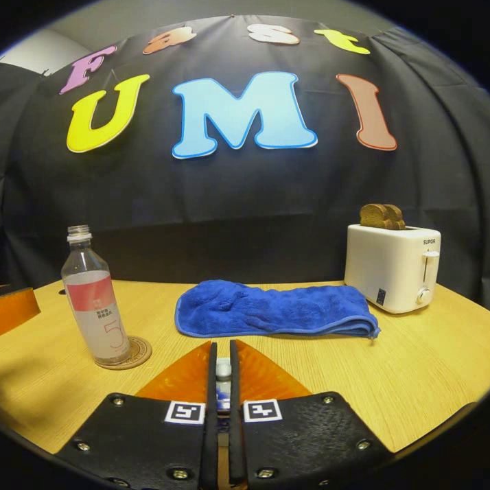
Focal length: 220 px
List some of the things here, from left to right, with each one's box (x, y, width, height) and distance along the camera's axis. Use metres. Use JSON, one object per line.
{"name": "clear plastic bottle", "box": [61, 225, 69, 140], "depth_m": 0.213}
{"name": "colorful letter sign", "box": [67, 74, 83, 79], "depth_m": 0.520}
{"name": "round woven coaster", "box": [95, 336, 57, 34], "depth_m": 0.272}
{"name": "colorful letter sign", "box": [172, 71, 146, 88], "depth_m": 0.462}
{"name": "blue towel", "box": [175, 280, 205, 58], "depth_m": 0.387}
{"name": "white toaster", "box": [345, 224, 96, 90], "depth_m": 0.286}
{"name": "bread slice", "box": [360, 204, 28, 24], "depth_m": 0.389}

